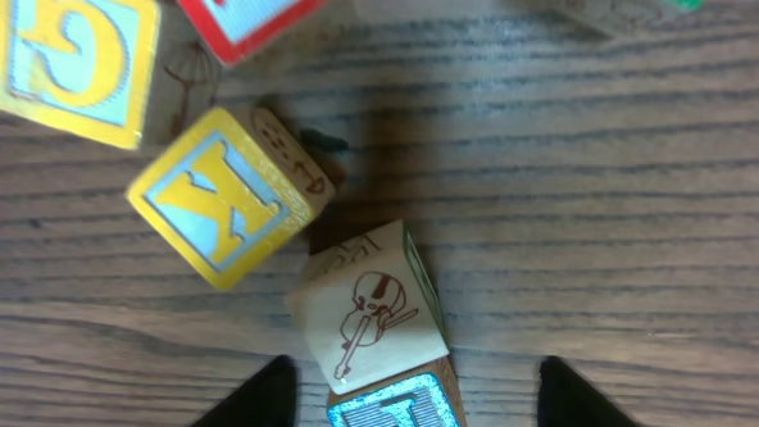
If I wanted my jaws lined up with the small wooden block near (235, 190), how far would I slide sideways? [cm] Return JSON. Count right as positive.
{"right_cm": -3.6}

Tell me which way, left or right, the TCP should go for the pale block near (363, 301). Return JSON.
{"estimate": "left"}

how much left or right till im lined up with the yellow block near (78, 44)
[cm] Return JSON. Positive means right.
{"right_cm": -6.3}

